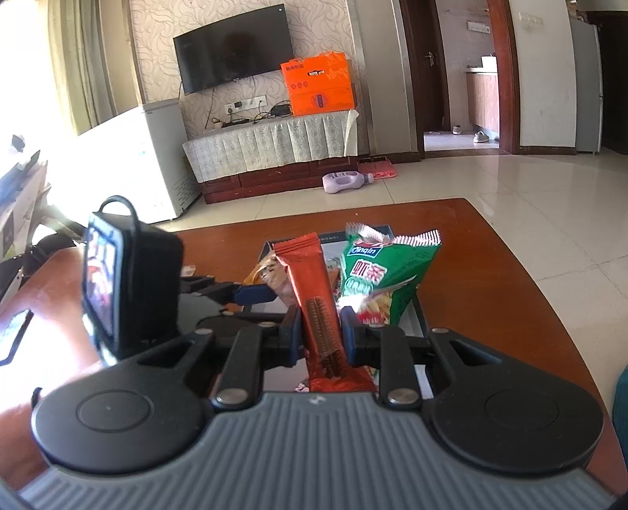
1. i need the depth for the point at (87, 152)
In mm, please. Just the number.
1572
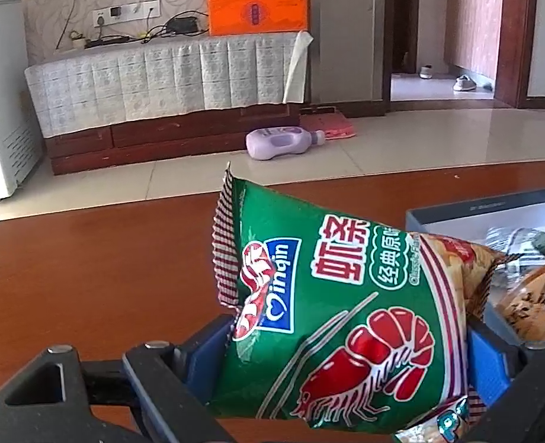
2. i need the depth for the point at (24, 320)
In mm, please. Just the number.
309
